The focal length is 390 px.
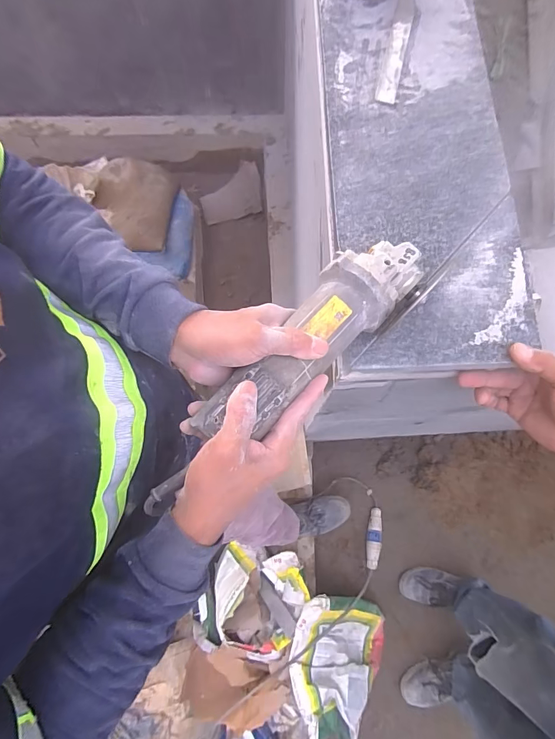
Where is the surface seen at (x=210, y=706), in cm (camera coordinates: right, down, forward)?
(-19.9, 103.4, 113.0)

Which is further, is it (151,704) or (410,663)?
(410,663)

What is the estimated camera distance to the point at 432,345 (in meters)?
0.403

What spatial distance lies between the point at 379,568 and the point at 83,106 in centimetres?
223.0

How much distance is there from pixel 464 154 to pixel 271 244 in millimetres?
1234

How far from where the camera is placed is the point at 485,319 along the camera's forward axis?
0.413m

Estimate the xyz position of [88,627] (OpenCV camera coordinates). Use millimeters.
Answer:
(-140, 193, 284)

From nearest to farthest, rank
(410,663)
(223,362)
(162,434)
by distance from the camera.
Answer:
(223,362), (162,434), (410,663)

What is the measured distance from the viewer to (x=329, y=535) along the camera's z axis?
1408mm

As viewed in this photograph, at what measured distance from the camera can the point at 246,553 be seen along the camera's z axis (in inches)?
50.75

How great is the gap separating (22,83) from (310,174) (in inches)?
47.48

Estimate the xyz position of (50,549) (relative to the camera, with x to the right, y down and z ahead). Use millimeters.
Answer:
(-136, 110, 233)

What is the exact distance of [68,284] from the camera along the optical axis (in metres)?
0.348

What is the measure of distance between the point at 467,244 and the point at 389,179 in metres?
0.120

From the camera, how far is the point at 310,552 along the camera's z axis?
4.246ft

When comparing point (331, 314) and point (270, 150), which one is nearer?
point (331, 314)

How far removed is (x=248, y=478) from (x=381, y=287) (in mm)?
199

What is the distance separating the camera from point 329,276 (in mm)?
354

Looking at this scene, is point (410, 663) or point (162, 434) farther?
point (410, 663)

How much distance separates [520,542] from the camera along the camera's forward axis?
1.327 m

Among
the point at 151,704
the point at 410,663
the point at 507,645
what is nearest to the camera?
the point at 507,645

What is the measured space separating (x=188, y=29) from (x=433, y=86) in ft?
4.397

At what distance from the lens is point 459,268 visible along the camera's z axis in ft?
1.405
